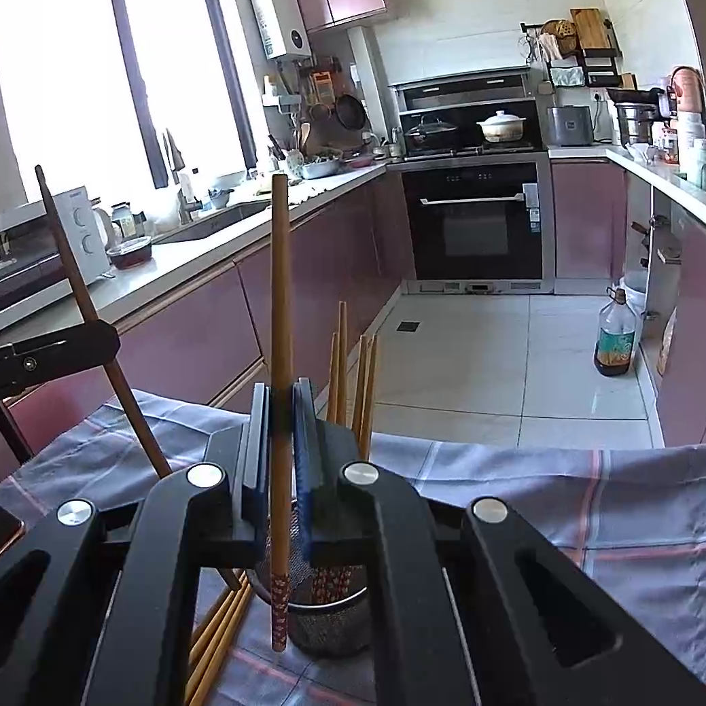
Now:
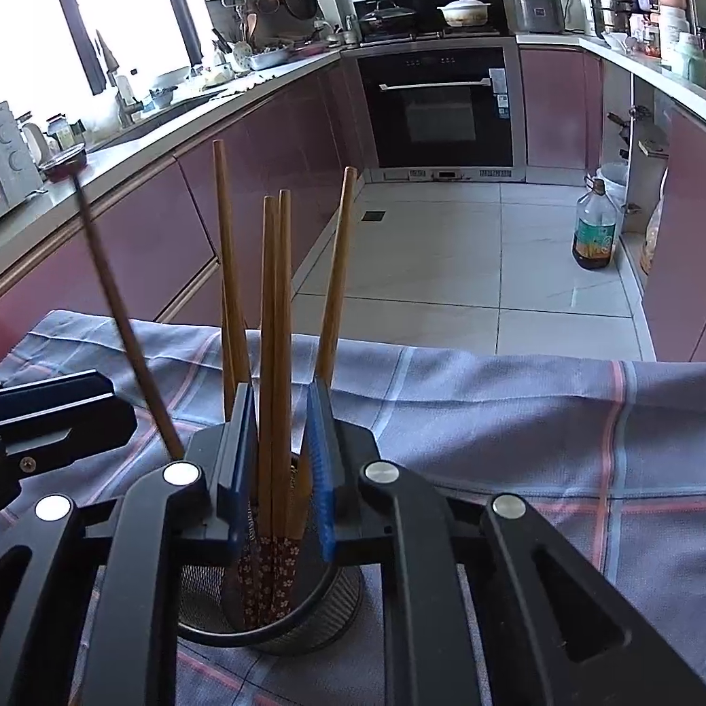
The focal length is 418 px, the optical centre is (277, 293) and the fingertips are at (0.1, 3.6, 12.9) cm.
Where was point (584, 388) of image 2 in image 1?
[567, 469]
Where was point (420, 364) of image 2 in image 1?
[445, 453]
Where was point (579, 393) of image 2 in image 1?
[563, 473]
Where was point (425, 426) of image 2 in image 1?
[446, 497]
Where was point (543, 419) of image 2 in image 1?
[534, 492]
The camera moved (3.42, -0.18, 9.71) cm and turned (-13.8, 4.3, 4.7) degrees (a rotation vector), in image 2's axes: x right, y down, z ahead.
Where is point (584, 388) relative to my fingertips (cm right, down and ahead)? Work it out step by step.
Match in image 1: (567, 469)
Lens distortion: too large to triangulate
Depth by eye ≈ 20.7 cm
Right of the camera ≈ 19.4 cm
Down from the camera ≈ 6.0 cm
Offset = (right, down, depth) - fingertips = (19.4, 6.0, 20.7) - (0.1, 3.6, 12.9) = (19.3, 2.4, 7.8) cm
Between the fingers? no
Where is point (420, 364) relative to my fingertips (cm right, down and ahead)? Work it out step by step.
Match in image 1: (445, 453)
Lens distortion: too large to triangulate
Depth by eye ≈ 29.1 cm
Right of the camera ≈ 10.5 cm
Down from the camera ≈ 5.2 cm
Offset = (right, down, depth) - fingertips = (10.5, 5.2, 29.1) - (0.1, 3.6, 12.9) = (10.4, 1.6, 16.2) cm
Between the fingers? no
